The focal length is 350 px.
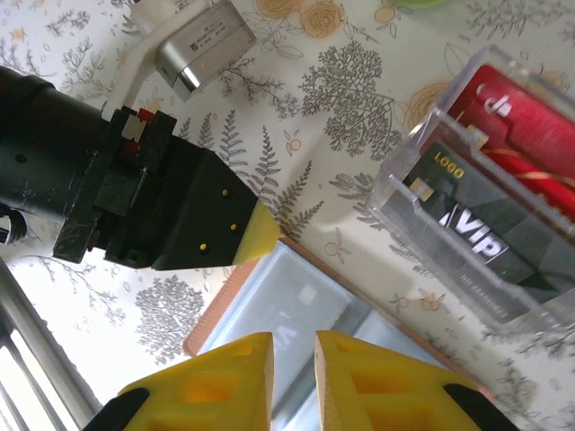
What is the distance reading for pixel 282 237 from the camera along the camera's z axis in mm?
224

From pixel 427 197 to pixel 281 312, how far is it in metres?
0.107

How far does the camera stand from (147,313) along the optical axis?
257 millimetres

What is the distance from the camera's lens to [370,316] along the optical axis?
0.200 meters

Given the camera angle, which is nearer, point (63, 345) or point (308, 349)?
point (308, 349)

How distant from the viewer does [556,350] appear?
6.94 inches

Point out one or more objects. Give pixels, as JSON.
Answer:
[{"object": "clear card stand", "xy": [400, 184]}]

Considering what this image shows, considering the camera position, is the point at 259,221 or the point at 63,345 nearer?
the point at 259,221

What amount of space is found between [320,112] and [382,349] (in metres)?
0.183

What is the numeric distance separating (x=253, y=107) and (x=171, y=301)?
0.496 ft

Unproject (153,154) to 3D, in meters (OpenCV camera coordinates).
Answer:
(-0.054, -0.024, 0.139)

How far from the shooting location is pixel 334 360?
0.240 ft

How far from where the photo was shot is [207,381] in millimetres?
71

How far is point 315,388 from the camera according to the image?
0.202 meters

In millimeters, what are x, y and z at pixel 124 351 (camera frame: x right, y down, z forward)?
(-124, 102, 260)

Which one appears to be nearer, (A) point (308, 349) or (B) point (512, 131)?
(B) point (512, 131)

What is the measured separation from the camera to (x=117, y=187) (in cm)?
12.9

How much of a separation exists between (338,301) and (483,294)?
7.6cm
